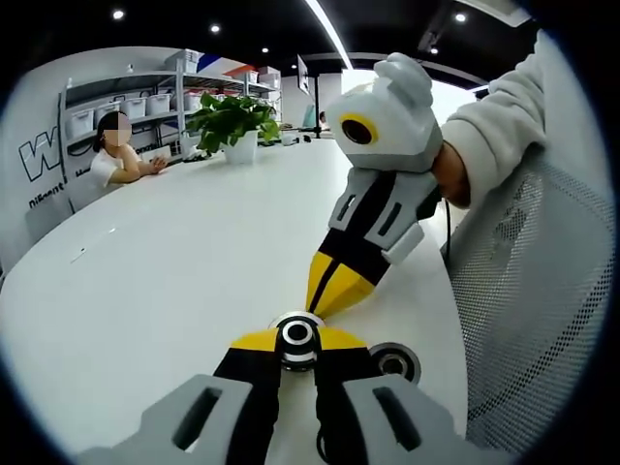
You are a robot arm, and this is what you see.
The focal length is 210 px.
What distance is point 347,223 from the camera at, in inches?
roughly 6.0 inches
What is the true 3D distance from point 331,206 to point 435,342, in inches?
roughly 10.6 inches
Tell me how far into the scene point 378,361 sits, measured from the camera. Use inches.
roughly 4.0 inches
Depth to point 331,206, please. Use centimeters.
roughly 34.9 centimeters
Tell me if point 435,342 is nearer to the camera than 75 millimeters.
no
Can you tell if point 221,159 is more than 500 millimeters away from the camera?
yes
